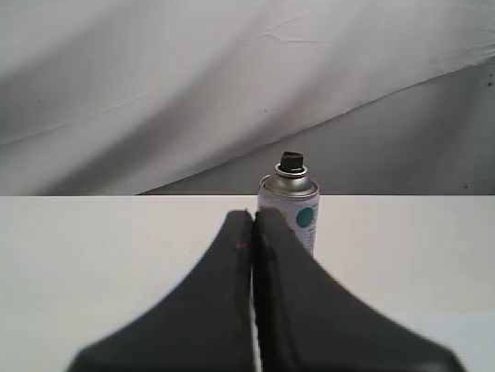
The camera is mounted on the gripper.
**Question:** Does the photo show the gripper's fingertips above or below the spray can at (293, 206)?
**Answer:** below

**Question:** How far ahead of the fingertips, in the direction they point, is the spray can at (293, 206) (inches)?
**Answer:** 10.6 inches

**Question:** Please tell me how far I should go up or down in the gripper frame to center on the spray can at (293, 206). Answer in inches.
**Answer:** down by 5.3 inches

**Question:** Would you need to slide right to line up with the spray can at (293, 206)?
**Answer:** yes

